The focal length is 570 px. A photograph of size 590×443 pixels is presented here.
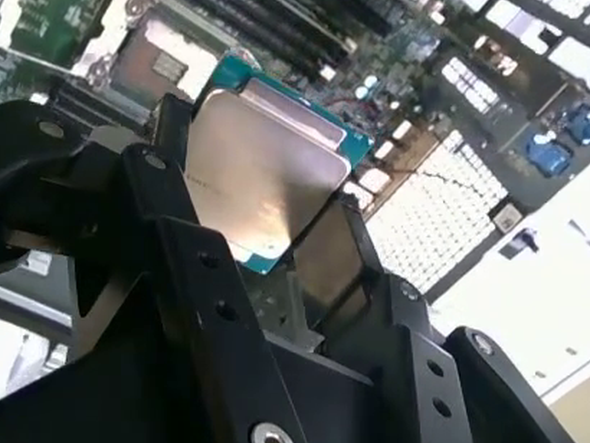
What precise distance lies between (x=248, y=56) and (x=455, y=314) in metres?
0.194

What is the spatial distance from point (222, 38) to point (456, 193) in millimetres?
168

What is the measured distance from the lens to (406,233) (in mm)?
349

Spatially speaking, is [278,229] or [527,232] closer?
[278,229]

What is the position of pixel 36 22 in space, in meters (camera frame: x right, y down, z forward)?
(-0.157, -0.121, 0.325)

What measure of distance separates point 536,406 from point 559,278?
480 mm

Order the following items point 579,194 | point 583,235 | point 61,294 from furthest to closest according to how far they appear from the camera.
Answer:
point 583,235 > point 61,294 > point 579,194

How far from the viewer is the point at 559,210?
0.266m

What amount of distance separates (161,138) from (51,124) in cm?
2.7

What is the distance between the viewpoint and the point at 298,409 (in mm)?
80

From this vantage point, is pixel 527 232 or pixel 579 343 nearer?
pixel 527 232

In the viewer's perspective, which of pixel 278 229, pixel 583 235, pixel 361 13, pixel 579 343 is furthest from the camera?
pixel 579 343

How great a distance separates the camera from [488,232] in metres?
0.289

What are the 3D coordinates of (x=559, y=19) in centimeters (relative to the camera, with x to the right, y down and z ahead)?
(13.5, -10.4, 30.0)

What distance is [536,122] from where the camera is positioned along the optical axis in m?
0.286

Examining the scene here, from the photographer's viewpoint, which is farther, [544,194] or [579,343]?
[579,343]

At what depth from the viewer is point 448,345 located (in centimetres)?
11.8

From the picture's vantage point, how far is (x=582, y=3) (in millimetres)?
291

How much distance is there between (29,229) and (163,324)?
0.036m

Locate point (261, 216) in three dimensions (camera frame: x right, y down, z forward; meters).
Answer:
(-0.009, -0.001, 0.152)

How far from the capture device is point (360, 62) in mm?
368

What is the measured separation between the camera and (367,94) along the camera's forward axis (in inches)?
14.93

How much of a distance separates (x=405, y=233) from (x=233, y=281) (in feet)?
0.905
